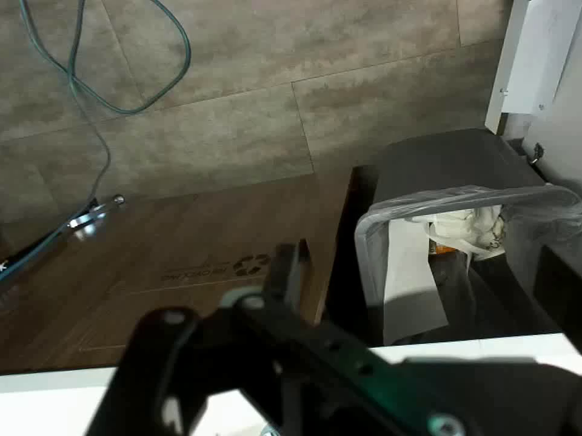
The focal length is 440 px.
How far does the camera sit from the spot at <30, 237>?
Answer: Roughly 140.0 cm
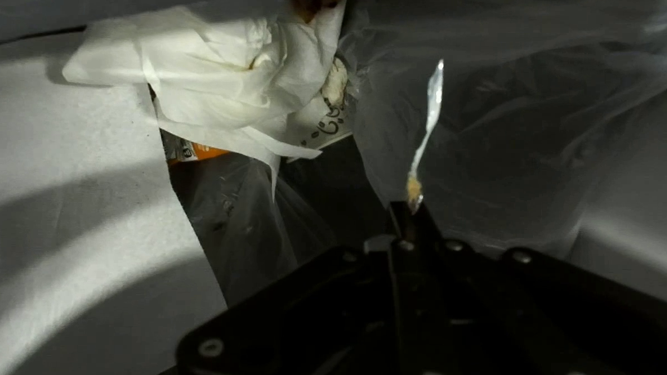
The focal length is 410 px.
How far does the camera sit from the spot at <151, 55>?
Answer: Roughly 25.8 cm
